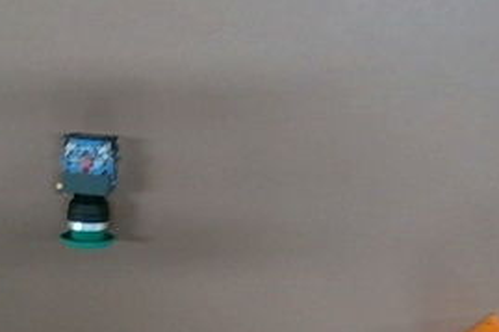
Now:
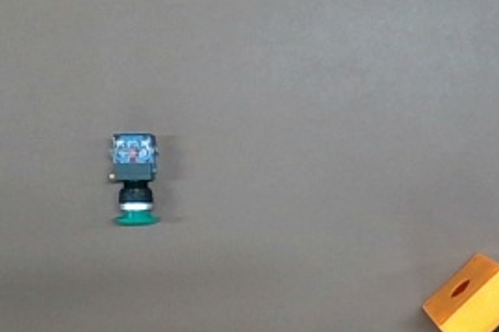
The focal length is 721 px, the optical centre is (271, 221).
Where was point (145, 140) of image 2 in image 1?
[103, 145]
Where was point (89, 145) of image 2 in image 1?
[35, 140]
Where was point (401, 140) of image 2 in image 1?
[421, 173]
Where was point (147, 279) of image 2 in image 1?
[98, 304]
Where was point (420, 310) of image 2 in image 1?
out of view
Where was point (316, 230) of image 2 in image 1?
[304, 269]
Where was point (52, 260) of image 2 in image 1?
out of view
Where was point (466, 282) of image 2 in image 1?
out of view
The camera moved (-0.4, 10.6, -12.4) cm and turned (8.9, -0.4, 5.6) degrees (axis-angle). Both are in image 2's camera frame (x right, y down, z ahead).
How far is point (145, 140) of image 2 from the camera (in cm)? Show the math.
Match in image 1: (103, 145)
Lens distortion: small
Corrected for the turn = (103, 145) rotated by (-8.9, 0.4, -5.6) degrees = (108, 274)
Shift in y = 274 - 140 = 134 px
Pixels from centre = 274 - 221 = 53 px
Depth = (focal length * move down - pixels from centre * move ahead) / shift = (721 * 10.6 - 53 * (-12.4)) / 134 = (7642.6 - (-657.2)) / 134 = 8299.8 / 134 = 61.9 cm
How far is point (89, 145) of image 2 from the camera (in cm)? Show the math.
Match in image 1: (35, 140)
Lens distortion: small
Corrected for the turn = (35, 140) rotated by (-8.9, 0.4, -5.6) degrees = (40, 275)
Shift in y = 275 - 145 = 130 px
Pixels from centre = 275 - 221 = 54 px
Depth = (focal length * move down - pixels from centre * move ahead) / shift = (721 * 10.6 - 54 * (-12.4)) / 130 = (7642.6 - (-669.6)) / 130 = 8312.2 / 130 = 63.9 cm
